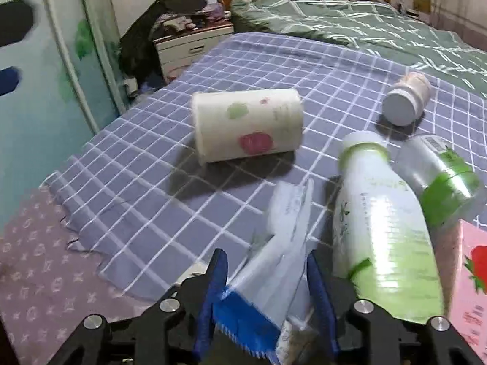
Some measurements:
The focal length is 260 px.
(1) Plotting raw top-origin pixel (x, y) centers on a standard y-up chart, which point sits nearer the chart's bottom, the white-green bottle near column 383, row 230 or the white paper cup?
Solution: The white paper cup
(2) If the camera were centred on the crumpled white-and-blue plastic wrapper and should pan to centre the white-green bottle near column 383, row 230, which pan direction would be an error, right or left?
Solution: Left
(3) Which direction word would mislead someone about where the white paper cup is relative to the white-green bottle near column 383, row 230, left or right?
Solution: Right
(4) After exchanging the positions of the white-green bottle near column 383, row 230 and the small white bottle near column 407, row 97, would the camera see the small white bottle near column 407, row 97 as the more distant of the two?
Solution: No
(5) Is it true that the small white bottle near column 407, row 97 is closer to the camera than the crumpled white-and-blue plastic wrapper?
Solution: No
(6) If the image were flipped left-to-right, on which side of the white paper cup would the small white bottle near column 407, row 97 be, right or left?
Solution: Left
